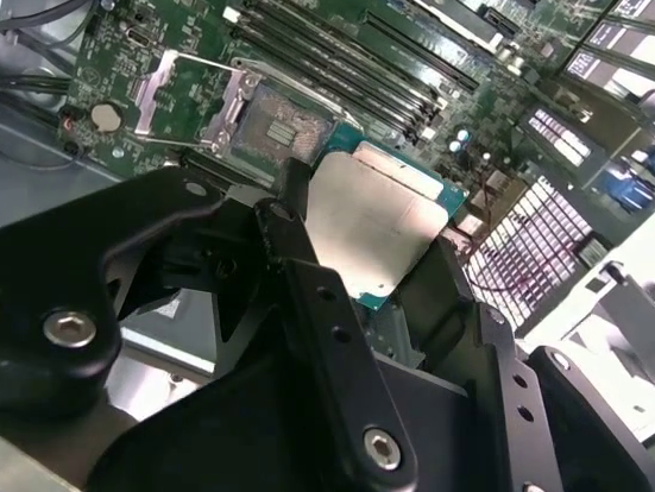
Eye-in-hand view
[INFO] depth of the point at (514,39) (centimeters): 30.5
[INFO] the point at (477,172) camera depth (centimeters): 35.1
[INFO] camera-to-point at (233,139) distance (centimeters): 34.2
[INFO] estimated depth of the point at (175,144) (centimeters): 34.7
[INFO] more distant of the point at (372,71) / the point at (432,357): point at (372,71)
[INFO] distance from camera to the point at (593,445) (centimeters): 9.6
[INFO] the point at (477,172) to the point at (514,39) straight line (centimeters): 9.4
